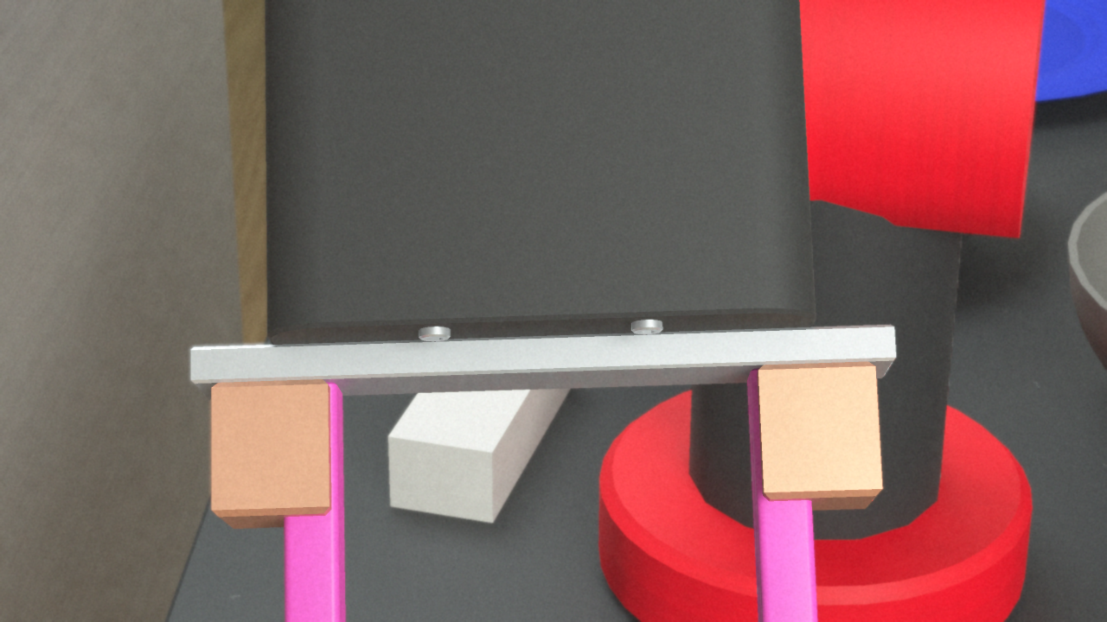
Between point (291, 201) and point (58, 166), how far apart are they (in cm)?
79.1

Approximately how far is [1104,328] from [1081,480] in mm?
57

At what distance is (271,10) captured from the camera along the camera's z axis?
41.5 cm

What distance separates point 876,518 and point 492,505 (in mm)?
140

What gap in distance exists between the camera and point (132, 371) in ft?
4.395

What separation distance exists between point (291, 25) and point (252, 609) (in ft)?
1.426

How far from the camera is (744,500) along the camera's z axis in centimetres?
79.4

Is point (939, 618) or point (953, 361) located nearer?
point (939, 618)

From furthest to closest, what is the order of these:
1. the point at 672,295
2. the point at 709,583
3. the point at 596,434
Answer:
the point at 596,434 → the point at 709,583 → the point at 672,295

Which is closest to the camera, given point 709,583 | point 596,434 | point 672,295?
point 672,295

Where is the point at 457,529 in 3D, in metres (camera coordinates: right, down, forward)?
(-0.033, 0.074, 0.860)

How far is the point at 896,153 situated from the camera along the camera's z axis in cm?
71.3

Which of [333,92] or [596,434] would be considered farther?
[596,434]

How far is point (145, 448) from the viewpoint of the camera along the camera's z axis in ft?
4.520

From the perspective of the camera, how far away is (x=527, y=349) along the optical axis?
0.412 metres

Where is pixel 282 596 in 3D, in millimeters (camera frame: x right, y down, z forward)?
(-88, 93, 824)

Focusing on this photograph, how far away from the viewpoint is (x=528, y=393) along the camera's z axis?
0.888 meters

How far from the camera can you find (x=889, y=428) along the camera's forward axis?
0.777 meters

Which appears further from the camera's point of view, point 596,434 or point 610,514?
point 596,434

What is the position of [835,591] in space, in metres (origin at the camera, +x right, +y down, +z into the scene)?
(0.086, 0.085, 0.768)

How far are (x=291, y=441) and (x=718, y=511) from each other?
0.410 m

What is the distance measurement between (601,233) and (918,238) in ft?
1.188

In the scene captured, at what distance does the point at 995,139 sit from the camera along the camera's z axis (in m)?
0.703
